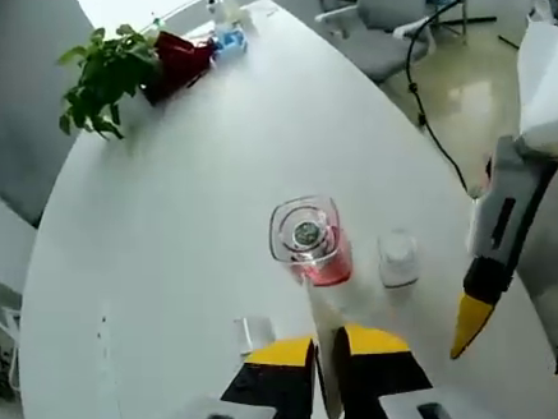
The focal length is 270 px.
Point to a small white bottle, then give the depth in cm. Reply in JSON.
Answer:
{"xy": [253, 334], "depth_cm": 26.3}

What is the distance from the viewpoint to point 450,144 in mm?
1241

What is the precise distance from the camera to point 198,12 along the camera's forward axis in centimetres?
161.7

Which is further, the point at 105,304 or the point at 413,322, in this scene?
the point at 105,304

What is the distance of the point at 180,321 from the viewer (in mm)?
325

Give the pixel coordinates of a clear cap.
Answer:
(308, 244)

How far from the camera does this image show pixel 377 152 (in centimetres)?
35.8

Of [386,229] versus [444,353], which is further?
[386,229]

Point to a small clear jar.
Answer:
[397,259]

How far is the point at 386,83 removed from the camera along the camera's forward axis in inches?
64.90

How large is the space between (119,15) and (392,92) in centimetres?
219.0

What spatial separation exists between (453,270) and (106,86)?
2.710 ft

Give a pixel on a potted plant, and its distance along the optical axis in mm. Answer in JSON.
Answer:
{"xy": [106, 72], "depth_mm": 547}

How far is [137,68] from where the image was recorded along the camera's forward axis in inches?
22.95

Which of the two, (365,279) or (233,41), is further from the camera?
(233,41)

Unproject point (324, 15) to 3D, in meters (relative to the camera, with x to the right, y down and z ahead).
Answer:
(0.223, -1.066, 1.194)

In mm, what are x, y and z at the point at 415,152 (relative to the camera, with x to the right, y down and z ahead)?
(188, -79, 335)

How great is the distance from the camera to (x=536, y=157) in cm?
8.1

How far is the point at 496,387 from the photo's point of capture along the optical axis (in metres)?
0.154

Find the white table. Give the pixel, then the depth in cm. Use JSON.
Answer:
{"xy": [151, 219], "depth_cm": 45.7}

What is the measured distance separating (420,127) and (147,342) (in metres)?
1.555

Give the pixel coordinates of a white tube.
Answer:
[319,311]

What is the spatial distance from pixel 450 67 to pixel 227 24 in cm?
176.2
